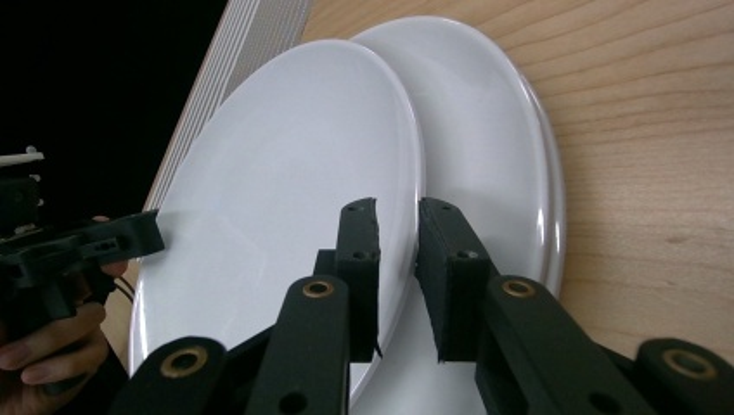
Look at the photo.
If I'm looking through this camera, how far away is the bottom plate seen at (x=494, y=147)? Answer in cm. Roughly 9.7 cm from the viewpoint.
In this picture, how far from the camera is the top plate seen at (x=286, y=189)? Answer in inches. It's about 7.9 in away.
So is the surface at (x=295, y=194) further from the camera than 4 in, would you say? yes
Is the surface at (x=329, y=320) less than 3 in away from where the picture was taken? yes
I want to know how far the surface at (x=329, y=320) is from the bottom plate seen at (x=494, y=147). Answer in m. Looks like 0.063 m.
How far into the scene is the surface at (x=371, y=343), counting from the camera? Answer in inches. That's 3.0 in.
